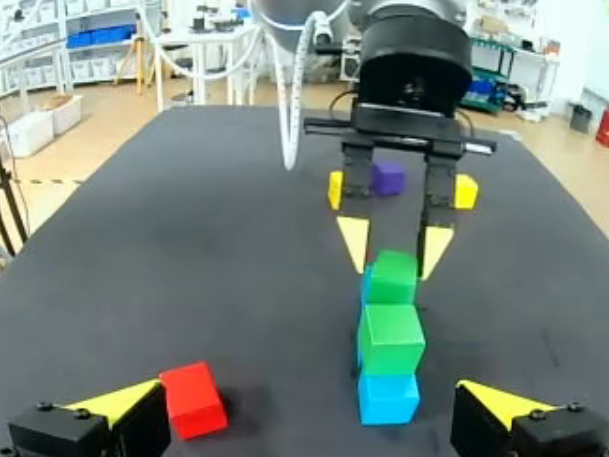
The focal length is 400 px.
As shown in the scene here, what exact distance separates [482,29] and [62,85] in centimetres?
458.1

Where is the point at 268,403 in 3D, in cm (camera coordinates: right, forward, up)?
(-2.3, 22.5, -10.6)

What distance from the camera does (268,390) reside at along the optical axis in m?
0.233

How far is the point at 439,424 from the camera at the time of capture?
21.1 cm

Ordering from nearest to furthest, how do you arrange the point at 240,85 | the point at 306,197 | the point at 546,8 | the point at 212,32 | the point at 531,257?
the point at 531,257, the point at 306,197, the point at 212,32, the point at 240,85, the point at 546,8

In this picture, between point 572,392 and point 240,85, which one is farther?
point 240,85

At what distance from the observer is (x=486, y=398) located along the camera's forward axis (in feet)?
0.276

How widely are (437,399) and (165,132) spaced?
54.6cm

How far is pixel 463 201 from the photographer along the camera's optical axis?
427 millimetres

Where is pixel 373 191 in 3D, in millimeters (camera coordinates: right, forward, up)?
(80, 453, 43)

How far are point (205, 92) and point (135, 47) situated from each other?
1611 mm

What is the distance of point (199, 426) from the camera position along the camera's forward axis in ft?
0.640

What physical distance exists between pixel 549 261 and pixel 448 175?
21.7cm

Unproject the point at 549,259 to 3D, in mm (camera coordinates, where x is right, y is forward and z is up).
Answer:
(255, 357, -30)

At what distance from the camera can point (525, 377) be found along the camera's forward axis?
0.238m

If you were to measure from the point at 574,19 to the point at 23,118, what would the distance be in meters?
5.600

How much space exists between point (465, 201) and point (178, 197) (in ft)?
1.059

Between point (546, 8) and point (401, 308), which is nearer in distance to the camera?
point (401, 308)

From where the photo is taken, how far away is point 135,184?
450 millimetres

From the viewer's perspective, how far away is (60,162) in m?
2.277

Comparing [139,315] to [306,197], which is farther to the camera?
[306,197]

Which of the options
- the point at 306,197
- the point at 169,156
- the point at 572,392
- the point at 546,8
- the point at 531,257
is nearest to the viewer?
the point at 572,392

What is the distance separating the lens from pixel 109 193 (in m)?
0.432
